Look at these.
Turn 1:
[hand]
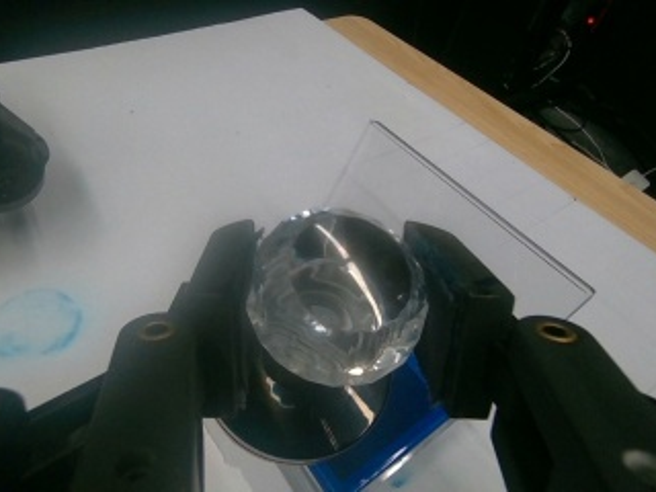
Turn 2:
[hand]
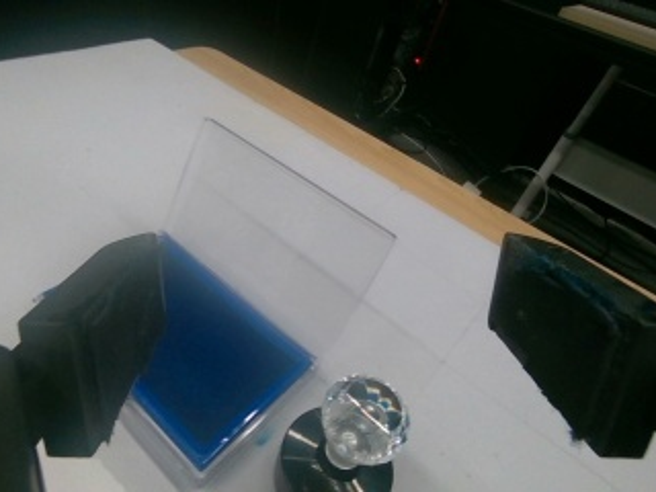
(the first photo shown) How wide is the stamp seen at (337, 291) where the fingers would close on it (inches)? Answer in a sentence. The breadth of the stamp seen at (337, 291) is about 1.4 inches.
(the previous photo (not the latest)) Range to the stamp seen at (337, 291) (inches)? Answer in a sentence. Relative to the camera, the stamp seen at (337, 291) sits at a depth of 3.5 inches.
